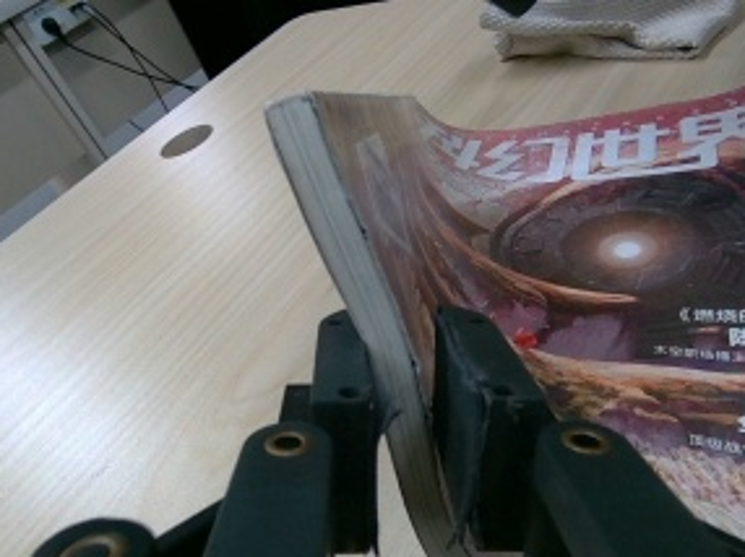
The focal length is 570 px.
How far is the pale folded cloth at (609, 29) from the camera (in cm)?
32.6
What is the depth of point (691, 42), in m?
0.31
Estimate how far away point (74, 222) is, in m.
0.43
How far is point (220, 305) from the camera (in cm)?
29.6
